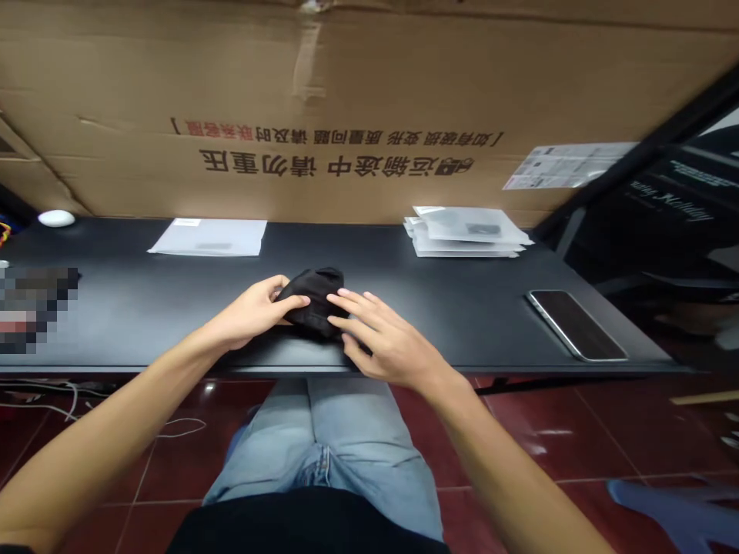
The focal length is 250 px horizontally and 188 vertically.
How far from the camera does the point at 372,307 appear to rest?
31.0cm

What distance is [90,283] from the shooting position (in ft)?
1.017

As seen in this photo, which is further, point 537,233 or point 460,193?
point 537,233

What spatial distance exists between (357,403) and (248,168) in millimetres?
525

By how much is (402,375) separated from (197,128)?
51.2 cm

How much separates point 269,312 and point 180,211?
1.327 ft

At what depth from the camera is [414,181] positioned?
0.491m

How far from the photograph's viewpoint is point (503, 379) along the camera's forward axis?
0.849m

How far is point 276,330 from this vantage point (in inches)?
13.75

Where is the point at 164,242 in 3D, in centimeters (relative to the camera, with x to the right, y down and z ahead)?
(-38.1, -8.6, 38.6)

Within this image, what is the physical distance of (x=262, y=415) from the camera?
413 mm

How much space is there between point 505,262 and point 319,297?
0.456 m

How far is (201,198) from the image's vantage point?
422 millimetres

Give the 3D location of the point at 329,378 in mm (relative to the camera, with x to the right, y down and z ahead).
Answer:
(-72, 229, 422)

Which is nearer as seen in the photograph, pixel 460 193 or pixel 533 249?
pixel 460 193

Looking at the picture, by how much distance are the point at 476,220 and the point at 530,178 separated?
0.151m

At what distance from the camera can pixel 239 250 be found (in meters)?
0.412

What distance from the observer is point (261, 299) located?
0.277 meters

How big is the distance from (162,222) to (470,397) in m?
0.669

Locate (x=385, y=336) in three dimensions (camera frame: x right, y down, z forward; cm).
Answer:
(1.5, 8.5, 28.3)
